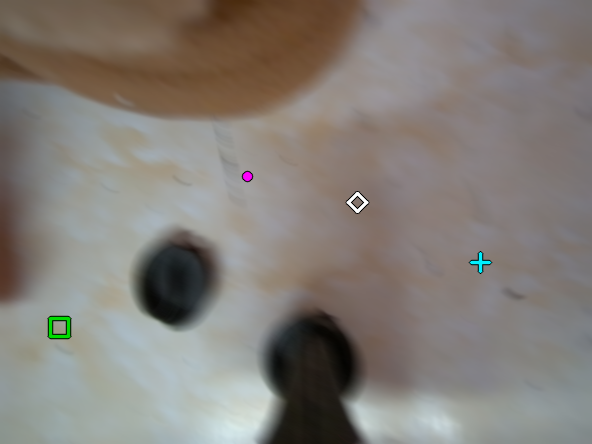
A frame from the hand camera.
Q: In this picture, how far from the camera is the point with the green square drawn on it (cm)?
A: 14.1
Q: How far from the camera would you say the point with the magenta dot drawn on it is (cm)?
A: 12.1
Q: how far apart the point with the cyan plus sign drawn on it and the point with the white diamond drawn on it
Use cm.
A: 5.5
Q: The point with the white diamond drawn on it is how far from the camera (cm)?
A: 11.0
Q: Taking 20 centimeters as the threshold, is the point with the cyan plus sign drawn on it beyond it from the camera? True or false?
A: false
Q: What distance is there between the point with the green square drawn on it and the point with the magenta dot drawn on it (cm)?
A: 12.9
